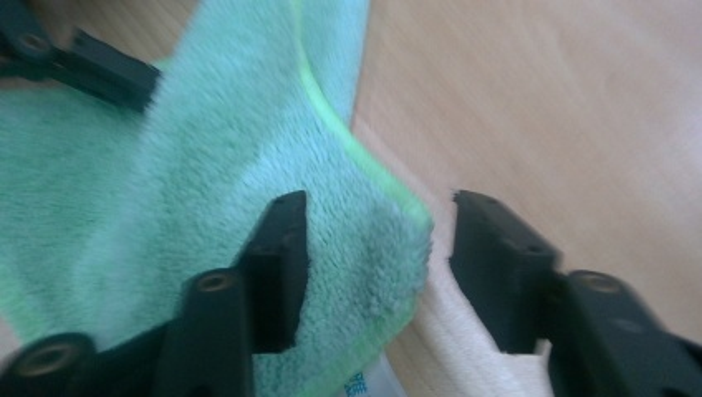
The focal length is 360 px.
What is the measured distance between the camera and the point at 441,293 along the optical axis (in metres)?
0.131

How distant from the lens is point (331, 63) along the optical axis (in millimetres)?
164

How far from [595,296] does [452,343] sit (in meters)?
0.074

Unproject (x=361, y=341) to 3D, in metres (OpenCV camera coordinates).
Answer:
(0.003, 0.043, 0.106)

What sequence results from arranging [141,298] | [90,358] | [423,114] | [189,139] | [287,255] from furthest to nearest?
[423,114] > [189,139] > [141,298] > [287,255] > [90,358]

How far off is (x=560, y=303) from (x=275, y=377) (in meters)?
0.075

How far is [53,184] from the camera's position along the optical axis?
13.4 cm

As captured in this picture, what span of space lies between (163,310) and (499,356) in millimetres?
113

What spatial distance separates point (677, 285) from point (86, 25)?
28.4cm

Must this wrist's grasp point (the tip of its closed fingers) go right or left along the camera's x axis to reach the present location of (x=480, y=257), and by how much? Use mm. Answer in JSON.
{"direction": "right", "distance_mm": 22}

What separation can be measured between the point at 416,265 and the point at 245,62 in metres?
0.104

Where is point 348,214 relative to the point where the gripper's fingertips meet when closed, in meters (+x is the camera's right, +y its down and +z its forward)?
(-0.009, -0.001, 0.016)

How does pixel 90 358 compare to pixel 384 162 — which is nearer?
pixel 90 358

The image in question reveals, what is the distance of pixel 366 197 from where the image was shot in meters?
0.130

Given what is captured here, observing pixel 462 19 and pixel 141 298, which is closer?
pixel 141 298

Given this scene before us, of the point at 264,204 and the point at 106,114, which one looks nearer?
the point at 264,204

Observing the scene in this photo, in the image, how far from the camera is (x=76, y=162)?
140mm

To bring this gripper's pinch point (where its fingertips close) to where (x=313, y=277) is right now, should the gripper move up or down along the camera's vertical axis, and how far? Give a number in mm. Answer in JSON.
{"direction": "down", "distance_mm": 19}

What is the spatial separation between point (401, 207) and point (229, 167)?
0.065 metres

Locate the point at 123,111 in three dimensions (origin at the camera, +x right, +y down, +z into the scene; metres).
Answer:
(-0.095, -0.036, 0.150)

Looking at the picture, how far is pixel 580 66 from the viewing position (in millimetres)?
168

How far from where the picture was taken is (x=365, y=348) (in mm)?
106

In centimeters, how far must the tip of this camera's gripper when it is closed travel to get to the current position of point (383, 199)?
1.7

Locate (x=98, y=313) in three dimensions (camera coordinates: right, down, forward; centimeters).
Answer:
(-7.7, 3.6, 11.0)

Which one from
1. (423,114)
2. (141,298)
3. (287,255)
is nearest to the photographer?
(287,255)

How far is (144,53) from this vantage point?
172 millimetres

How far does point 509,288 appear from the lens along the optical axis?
0.074m
